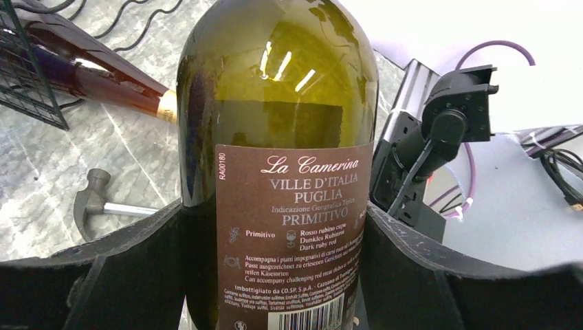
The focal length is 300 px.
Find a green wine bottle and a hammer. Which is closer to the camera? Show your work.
Green wine bottle: at (278, 82), depth ≈ 8.0 cm
Hammer: at (90, 205), depth ≈ 24.1 cm
Comparison: 8.0 < 24.1
Closer to the camera: green wine bottle
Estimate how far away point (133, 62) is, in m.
0.35
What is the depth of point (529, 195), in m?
0.52
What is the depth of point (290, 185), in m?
0.08
